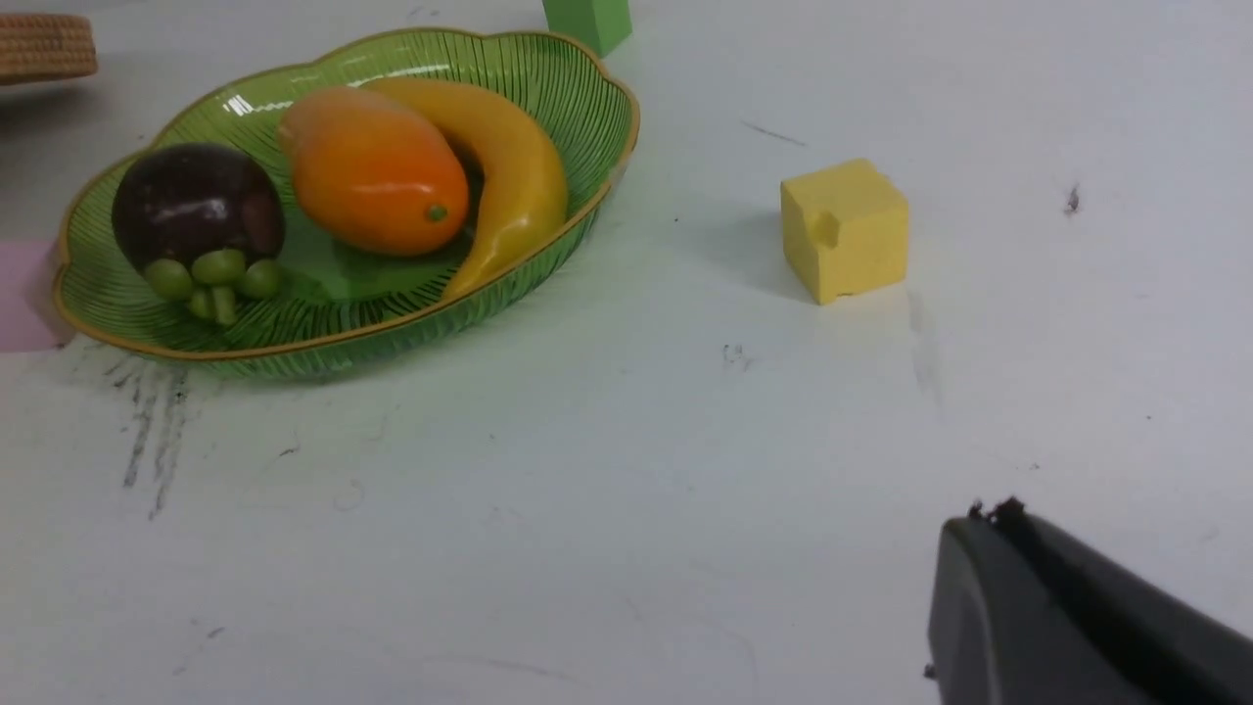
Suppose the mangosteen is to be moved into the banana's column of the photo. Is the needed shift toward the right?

yes

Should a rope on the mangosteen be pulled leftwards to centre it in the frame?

no

